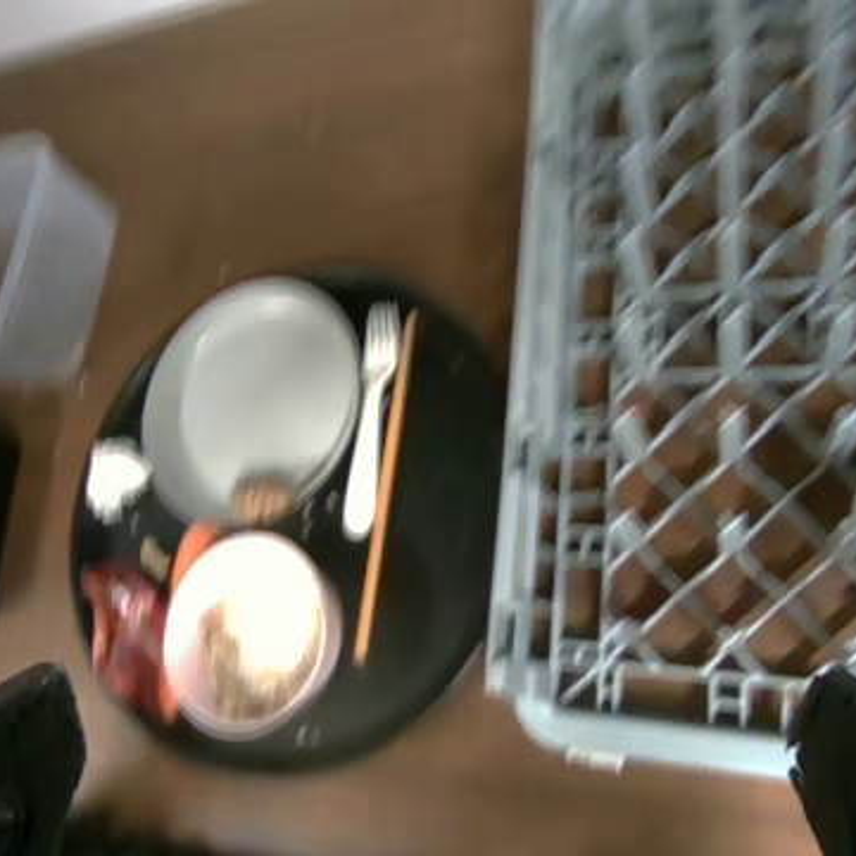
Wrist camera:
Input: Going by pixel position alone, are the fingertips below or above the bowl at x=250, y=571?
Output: The fingertips appear below the bowl at x=250, y=571 in the image.
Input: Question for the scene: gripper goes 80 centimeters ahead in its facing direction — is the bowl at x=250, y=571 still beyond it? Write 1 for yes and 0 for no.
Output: 0
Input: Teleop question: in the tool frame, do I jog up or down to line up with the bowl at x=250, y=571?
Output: Go down.
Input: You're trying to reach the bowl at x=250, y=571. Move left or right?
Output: From what I can see, left.
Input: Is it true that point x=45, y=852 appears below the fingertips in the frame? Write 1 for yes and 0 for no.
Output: 1.
